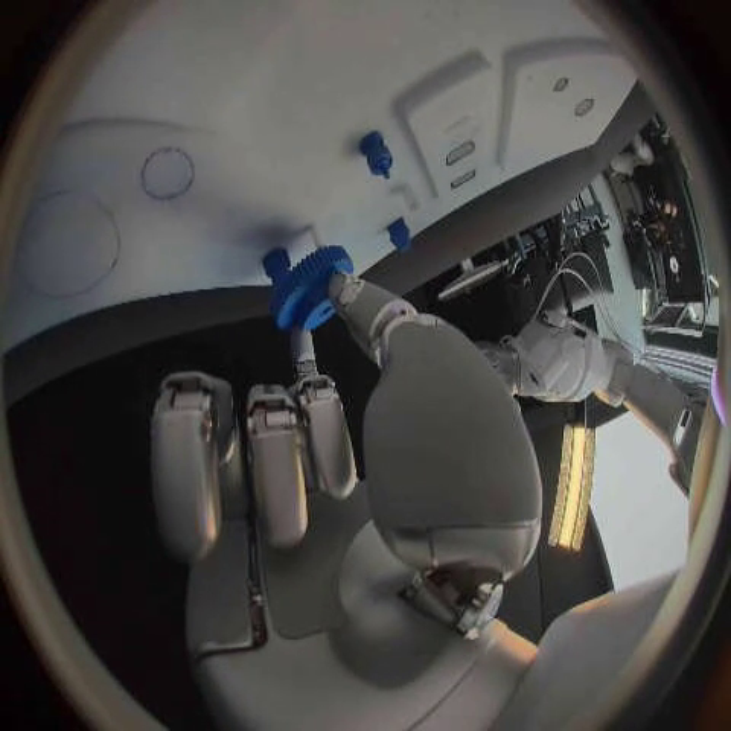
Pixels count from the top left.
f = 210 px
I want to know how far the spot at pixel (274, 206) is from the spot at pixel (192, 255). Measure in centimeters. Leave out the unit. 5.8
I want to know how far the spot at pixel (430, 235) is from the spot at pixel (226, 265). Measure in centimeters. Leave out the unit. 26.0
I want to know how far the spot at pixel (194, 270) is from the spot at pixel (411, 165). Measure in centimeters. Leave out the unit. 16.4
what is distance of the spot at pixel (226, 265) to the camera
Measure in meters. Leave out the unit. 0.128
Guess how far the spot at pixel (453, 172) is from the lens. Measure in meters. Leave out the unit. 0.125
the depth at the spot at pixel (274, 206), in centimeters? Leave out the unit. 10.5
